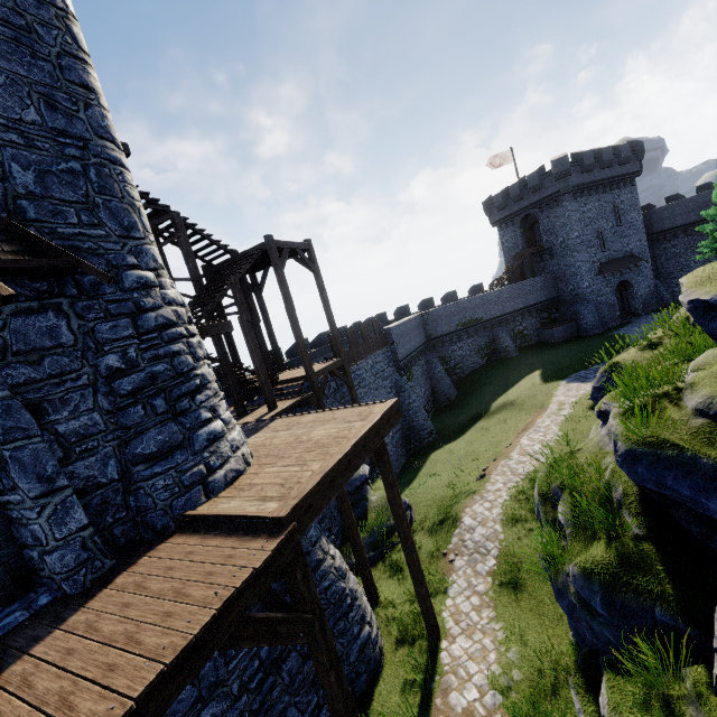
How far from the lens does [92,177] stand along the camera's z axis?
6602 mm

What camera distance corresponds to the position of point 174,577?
15.7 feet

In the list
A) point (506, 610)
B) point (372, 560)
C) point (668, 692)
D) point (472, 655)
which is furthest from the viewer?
point (372, 560)

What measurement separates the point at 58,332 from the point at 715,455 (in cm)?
1001

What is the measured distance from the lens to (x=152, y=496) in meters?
6.20

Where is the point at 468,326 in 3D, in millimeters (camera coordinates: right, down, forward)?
(10745, -3109, 34906)

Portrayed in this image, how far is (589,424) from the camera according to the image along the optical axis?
673 inches

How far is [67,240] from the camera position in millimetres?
6043

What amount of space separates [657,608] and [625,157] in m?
44.0

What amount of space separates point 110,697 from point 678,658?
680cm

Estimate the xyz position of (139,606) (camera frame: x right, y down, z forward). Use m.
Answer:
(-2.68, 3.04, 4.39)

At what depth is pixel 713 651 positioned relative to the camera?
459 centimetres

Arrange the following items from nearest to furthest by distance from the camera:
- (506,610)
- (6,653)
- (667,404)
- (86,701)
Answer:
1. (86,701)
2. (6,653)
3. (667,404)
4. (506,610)

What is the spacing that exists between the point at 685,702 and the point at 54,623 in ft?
25.8

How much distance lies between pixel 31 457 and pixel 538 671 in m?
10.0

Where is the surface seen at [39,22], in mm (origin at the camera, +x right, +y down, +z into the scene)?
(-5630, -5926, 6332)

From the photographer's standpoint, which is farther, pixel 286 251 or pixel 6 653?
pixel 286 251

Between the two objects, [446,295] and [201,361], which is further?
[446,295]

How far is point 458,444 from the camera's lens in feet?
77.9

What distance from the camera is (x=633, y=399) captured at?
23.4 ft

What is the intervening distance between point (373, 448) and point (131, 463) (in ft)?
15.1

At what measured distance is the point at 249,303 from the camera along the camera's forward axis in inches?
622

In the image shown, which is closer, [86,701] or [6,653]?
[86,701]
